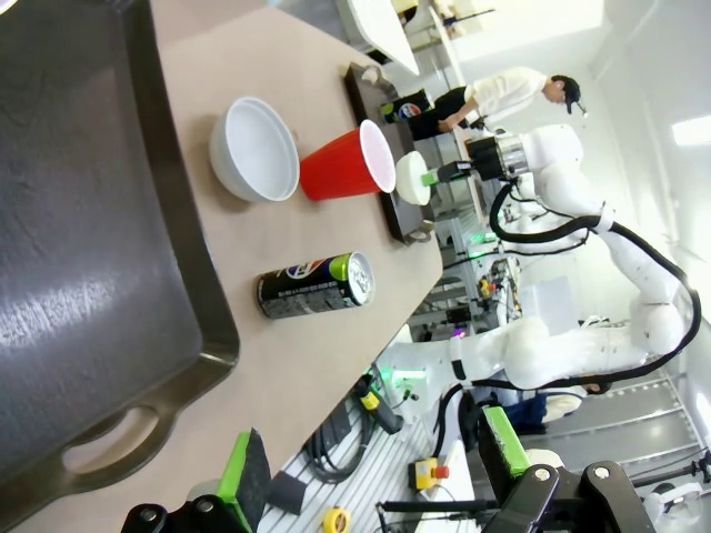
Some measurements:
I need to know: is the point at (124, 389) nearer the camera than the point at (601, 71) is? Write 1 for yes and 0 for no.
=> 1
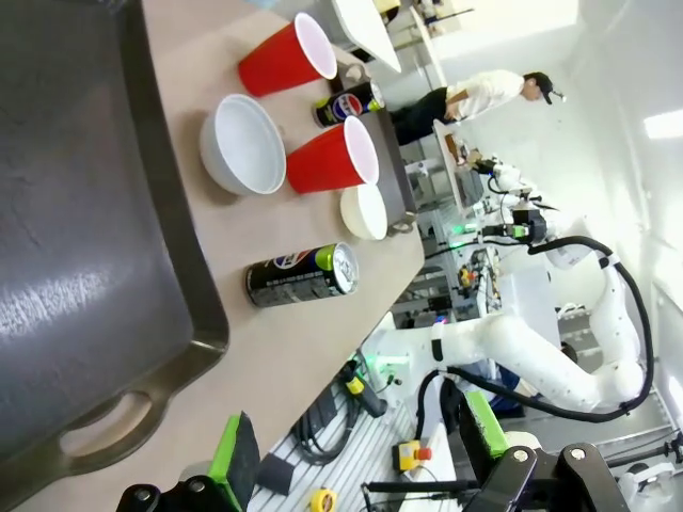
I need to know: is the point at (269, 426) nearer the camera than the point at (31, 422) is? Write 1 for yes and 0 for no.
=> 0
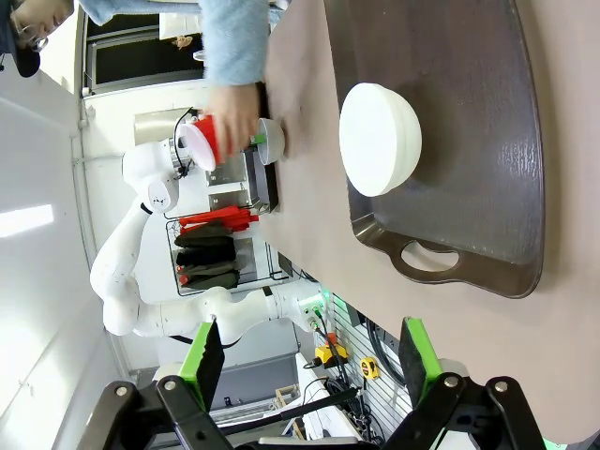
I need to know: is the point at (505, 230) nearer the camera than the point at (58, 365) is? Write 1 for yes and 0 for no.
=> 1
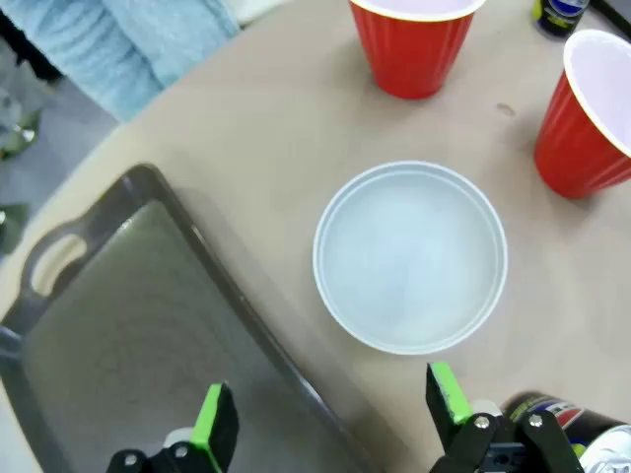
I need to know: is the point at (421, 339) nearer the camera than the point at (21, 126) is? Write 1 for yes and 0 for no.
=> 1
